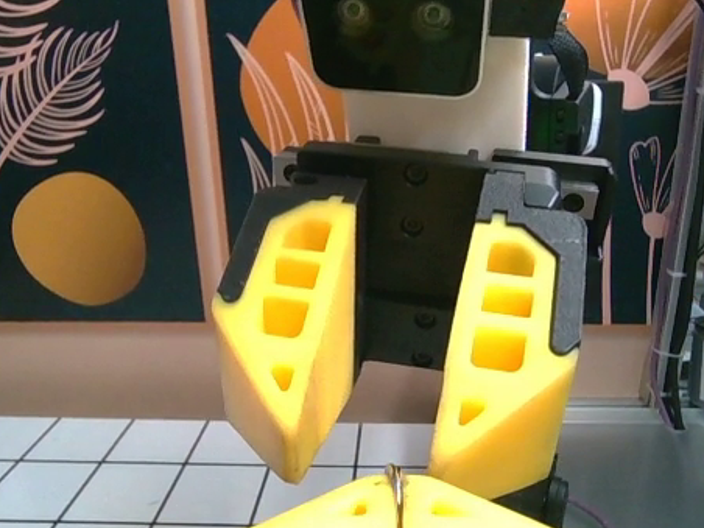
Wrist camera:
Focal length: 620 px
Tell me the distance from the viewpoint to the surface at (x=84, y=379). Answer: 881 millimeters or so.
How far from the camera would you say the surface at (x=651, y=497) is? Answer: Roughly 630 millimeters.
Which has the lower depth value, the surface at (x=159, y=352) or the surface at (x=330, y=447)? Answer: Pretty sure it's the surface at (x=330, y=447).
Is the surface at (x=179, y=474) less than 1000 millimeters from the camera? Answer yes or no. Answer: yes
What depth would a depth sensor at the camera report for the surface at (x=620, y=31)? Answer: It's roughly 684 millimeters from the lens.
